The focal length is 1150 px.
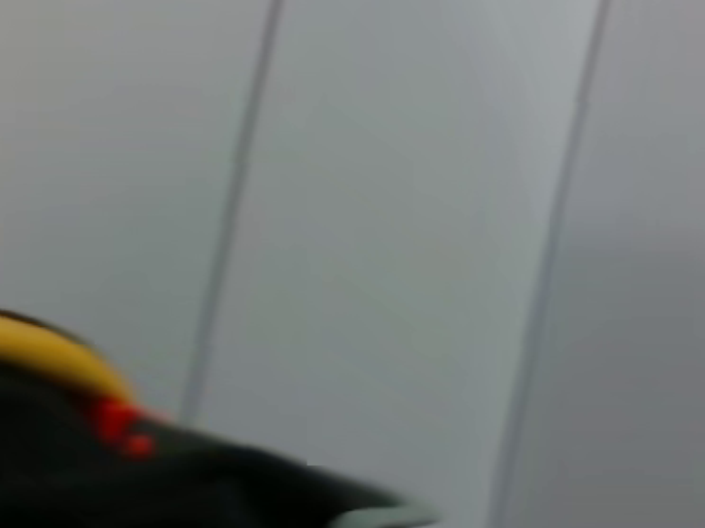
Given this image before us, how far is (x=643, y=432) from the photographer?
0.873 m

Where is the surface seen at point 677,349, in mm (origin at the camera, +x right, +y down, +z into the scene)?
(241, 64, 873)

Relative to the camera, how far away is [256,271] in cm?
62.7

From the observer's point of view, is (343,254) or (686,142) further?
(686,142)

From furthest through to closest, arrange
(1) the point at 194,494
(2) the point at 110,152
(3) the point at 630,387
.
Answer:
(3) the point at 630,387
(2) the point at 110,152
(1) the point at 194,494

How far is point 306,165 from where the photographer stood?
653 mm

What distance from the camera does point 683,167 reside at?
0.899 meters

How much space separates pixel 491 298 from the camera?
2.831ft

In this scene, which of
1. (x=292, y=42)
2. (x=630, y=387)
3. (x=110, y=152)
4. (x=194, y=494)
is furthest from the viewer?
(x=630, y=387)

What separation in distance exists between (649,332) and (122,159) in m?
0.492

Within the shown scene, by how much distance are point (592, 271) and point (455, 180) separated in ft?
0.581

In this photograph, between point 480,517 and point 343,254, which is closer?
point 343,254

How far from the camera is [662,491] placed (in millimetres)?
859

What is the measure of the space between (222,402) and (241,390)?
1.6 cm

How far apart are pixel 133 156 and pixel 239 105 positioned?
0.080m

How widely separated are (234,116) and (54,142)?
0.399 ft

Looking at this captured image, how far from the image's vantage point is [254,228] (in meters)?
0.621

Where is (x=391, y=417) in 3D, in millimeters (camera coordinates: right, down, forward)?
(26, 102, 765)

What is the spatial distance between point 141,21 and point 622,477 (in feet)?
1.734

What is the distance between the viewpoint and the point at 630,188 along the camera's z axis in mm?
913

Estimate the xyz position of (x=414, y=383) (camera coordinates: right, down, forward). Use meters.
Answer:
(0.042, 0.081, 0.783)

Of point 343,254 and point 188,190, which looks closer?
point 188,190

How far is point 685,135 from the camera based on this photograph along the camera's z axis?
2.964ft
